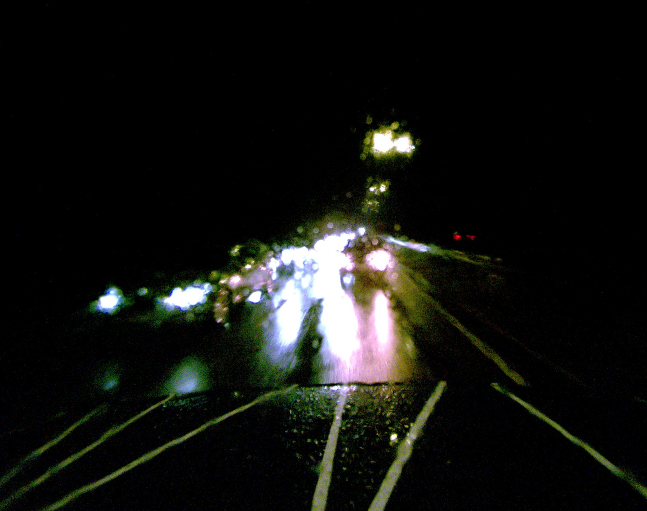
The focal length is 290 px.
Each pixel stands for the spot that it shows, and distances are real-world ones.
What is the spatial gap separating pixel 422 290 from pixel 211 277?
539 centimetres

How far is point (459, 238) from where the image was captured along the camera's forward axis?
2837 centimetres

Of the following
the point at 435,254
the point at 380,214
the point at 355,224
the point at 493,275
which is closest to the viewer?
the point at 493,275

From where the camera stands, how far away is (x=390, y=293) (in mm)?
7905

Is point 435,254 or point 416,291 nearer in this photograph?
point 416,291

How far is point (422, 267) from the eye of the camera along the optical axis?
12247mm

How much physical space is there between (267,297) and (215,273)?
2.67 metres

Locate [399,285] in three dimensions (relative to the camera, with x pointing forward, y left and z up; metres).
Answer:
(8.77, -2.34, -0.92)

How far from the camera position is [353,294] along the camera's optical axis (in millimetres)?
8480

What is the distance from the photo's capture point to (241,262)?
674 centimetres

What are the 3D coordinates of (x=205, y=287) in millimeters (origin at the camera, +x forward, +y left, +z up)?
(5185, 2016, -541)

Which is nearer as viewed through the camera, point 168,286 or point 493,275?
point 168,286

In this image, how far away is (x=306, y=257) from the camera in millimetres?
15383

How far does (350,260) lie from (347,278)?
1.82 ft

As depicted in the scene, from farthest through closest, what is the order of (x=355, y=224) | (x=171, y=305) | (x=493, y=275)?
(x=355, y=224), (x=493, y=275), (x=171, y=305)

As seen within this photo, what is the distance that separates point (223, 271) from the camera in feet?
20.1

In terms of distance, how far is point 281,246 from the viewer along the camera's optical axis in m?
14.8

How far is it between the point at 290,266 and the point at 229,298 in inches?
260

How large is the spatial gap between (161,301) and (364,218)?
20.0 feet

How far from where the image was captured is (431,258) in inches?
526

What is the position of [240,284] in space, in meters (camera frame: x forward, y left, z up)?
(6.19, 1.72, -0.59)

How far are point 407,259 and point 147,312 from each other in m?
13.2

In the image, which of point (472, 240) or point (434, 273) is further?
point (472, 240)
